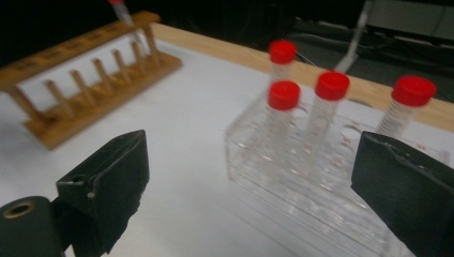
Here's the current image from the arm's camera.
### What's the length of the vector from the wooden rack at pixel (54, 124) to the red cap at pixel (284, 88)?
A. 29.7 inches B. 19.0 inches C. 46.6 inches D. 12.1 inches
D

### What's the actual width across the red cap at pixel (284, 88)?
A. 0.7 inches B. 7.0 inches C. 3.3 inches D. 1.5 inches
A

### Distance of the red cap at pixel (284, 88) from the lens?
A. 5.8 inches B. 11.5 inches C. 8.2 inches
A

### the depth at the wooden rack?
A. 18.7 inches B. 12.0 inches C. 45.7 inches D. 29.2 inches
B

